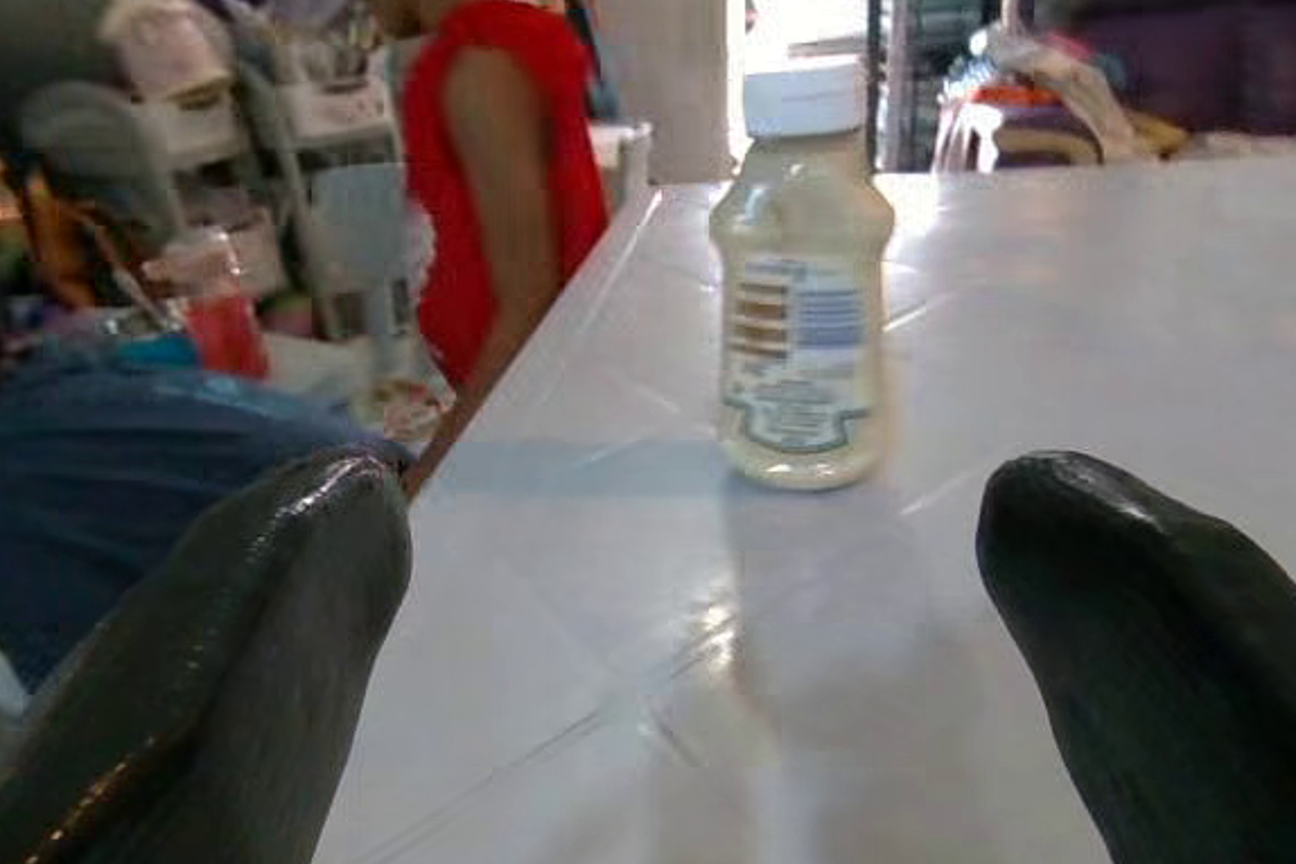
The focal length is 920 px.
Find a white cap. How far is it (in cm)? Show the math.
Position in the image: (800, 98)
Edge pixels: (746, 97), (865, 97)
Size in pixels = 865 - 746 = 119 px
Real size: about 3.4 cm
Distance from the camera = focal length * real size / size in pixels = 920 * 3.4 / 119 = 26.3 cm
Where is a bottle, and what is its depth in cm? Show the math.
Position in the image: (800, 226)
Edge pixels: (802, 62), (802, 488)
Size in pixels = 488 - 62 = 426 px
Real size: about 12.9 cm
Distance from the camera = focal length * real size / size in pixels = 920 * 12.9 / 426 = 27.9 cm
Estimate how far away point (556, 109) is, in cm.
79.1
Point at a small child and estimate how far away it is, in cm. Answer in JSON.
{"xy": [493, 102], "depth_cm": 77.2}
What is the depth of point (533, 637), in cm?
24.9
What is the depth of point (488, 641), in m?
0.249
